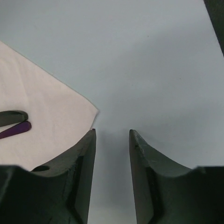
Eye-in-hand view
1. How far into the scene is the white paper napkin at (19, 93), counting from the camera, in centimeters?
19.4 centimeters
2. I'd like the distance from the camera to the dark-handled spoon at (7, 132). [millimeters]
213 millimeters
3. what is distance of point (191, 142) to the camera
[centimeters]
13.6 centimeters
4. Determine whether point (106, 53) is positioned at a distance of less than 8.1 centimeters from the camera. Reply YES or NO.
NO
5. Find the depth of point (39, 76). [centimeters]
17.9 centimeters
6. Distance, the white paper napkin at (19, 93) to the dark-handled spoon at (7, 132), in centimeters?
5.3 centimeters
